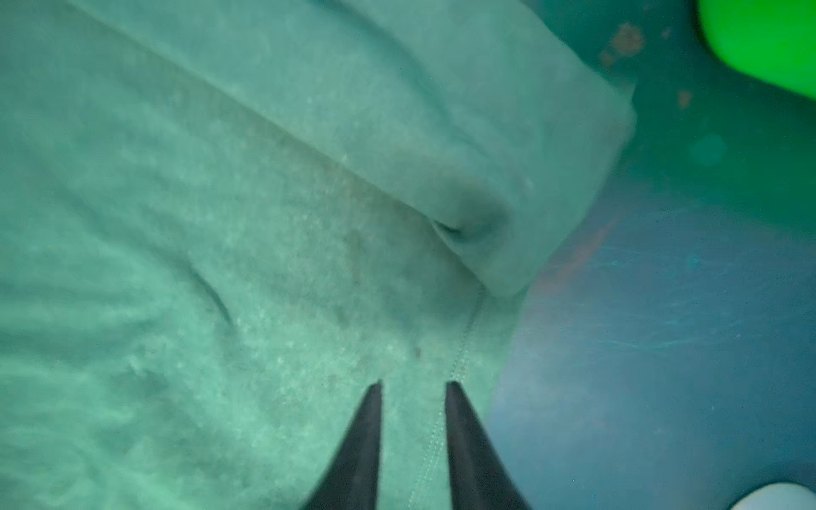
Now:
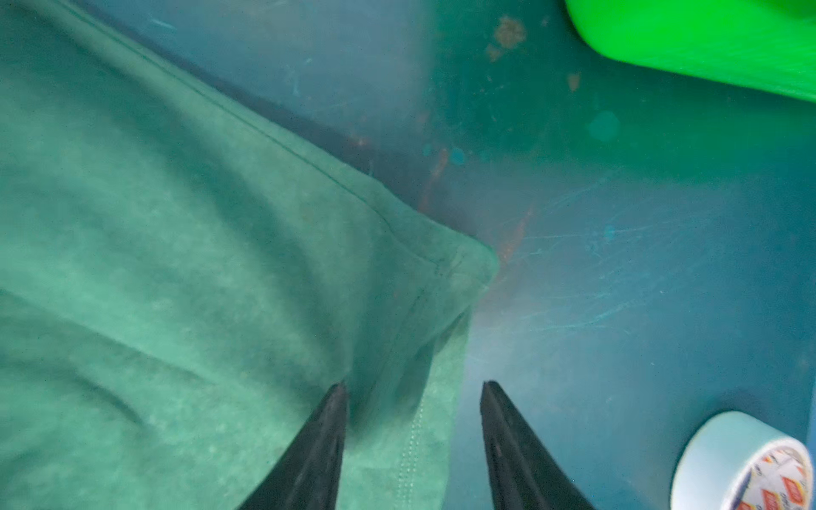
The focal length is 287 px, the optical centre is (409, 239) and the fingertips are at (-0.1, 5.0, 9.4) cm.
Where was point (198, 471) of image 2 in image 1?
[266, 376]
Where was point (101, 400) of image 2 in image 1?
[205, 293]
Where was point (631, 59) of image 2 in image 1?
[760, 75]
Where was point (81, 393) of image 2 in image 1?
[192, 283]
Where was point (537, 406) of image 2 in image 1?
[581, 416]
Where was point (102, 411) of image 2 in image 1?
[204, 302]
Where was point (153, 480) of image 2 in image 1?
[231, 373]
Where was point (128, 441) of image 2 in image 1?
[218, 334]
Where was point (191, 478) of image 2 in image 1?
[259, 380]
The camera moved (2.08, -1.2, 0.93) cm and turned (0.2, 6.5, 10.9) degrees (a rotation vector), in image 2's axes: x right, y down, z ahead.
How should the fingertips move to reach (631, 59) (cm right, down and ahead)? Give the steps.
In image 1: (760, 75)
Lens distortion: small, but non-square pixels can throw off triangulation
Depth by eye ≈ 13.4 cm
Right of the camera ≈ 10.4 cm
Down from the camera ≈ -7.9 cm
Offset = (right, down, depth) - fingertips = (10.4, -7.9, 13.4) - (-0.1, 5.0, 9.4) = (10.5, -12.9, 4.0) cm
Is that point where the fingertips would close? no
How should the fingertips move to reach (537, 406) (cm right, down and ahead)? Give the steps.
In image 1: (581, 416)
Lens distortion: small
With the camera's turn undone = (581, 416) rotated by (-0.2, -6.5, -10.9) degrees = (568, 375)
Shift in x = 568 - 537 = 31 px
Pixels from centre = 568 - 409 = 159 px
Depth = (focal length × move right - pixels from centre × move ahead) / shift = (287 × 2.08 - 159 × 0.93) / 31 = (596.96 - 147.87) / 31 = 449.09 / 31 = 14.5 cm
Right of the camera ≈ 6.5 cm
Down from the camera ≈ 7.9 cm
Offset = (right, down, depth) - fingertips = (6.5, 7.9, 14.5) - (-0.1, 5.0, 9.4) = (6.6, 2.9, 5.1) cm
Is that point where the fingertips would close? no
